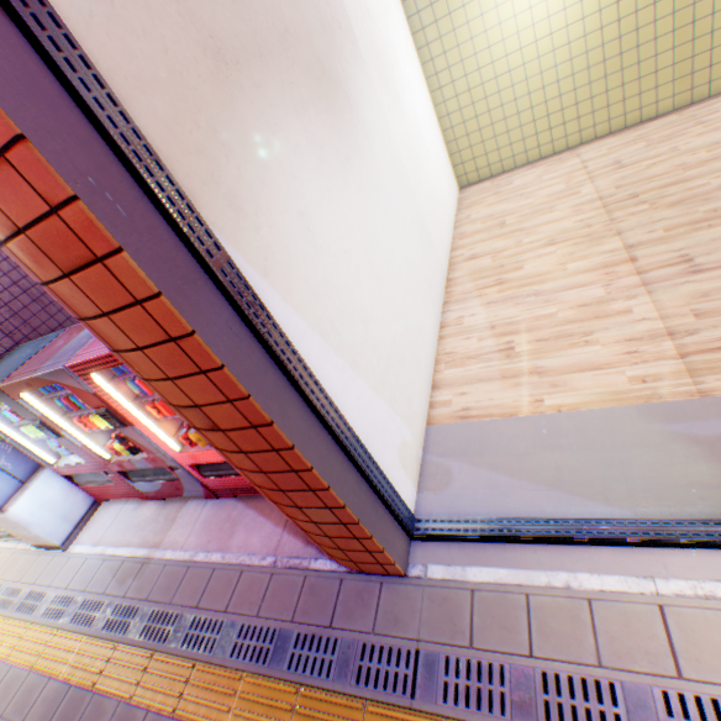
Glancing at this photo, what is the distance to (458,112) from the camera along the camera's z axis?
718 cm

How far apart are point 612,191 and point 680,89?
2680 millimetres

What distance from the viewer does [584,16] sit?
5927 mm

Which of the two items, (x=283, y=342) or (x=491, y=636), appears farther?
(x=491, y=636)

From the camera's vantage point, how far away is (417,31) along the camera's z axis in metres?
6.52

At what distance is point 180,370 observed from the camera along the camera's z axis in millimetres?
1799

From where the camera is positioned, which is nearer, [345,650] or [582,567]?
[582,567]

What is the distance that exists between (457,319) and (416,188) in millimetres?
1842

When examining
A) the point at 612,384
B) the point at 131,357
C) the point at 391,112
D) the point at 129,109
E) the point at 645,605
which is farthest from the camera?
the point at 391,112

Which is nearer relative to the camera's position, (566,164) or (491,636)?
(491,636)

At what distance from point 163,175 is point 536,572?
3010 millimetres

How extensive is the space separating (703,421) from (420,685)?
2.59 m

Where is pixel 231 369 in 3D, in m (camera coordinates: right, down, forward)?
(-0.57, 0.04, 1.76)

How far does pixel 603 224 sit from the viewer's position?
5.05 m

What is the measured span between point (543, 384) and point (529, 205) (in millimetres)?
4001

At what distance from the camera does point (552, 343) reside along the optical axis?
3.94m

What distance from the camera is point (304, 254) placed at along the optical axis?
2462 millimetres

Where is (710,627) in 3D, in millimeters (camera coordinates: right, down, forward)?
(1803, 1373, 2041)

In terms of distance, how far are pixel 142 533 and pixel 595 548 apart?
14.9ft

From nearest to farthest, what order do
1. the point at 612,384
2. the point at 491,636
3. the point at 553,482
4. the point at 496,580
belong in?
the point at 491,636 → the point at 496,580 → the point at 553,482 → the point at 612,384

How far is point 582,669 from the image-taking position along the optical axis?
215 centimetres

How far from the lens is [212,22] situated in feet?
6.76

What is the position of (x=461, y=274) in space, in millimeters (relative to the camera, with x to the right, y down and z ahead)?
(1465, -1253, 5684)
